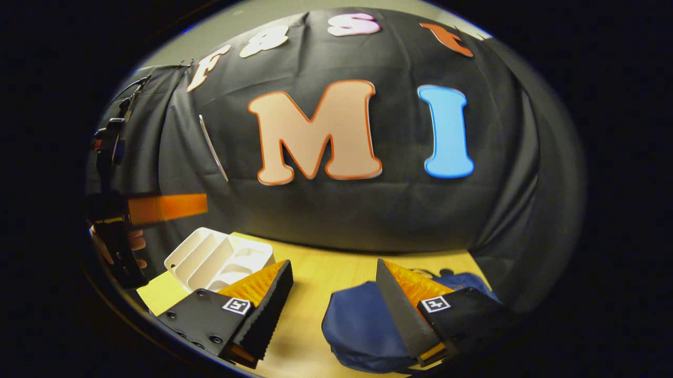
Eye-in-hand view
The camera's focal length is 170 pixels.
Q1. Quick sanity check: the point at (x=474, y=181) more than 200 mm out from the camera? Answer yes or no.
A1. yes

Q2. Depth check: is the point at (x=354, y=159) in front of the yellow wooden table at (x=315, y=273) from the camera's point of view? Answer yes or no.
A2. yes

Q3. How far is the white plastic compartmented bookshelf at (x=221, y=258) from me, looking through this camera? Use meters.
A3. around 0.426 m

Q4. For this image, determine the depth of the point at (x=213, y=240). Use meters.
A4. around 0.477 m

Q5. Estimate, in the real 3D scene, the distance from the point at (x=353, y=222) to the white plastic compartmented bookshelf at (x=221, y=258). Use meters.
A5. around 0.483 m

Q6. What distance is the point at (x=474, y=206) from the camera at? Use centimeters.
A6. around 43.4 cm

